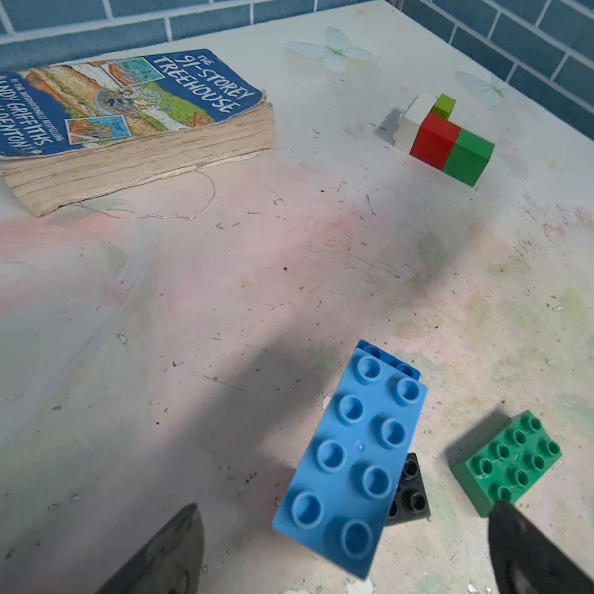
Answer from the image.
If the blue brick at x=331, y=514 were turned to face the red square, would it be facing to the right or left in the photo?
right
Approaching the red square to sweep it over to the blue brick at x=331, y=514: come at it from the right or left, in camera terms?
right
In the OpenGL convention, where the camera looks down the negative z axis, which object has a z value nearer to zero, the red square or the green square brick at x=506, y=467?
the green square brick
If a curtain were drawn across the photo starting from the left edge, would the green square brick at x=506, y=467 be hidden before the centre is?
no
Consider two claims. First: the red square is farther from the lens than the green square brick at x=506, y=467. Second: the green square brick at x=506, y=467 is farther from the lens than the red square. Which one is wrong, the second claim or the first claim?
the second claim
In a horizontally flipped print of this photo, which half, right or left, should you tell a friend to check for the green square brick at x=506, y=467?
left
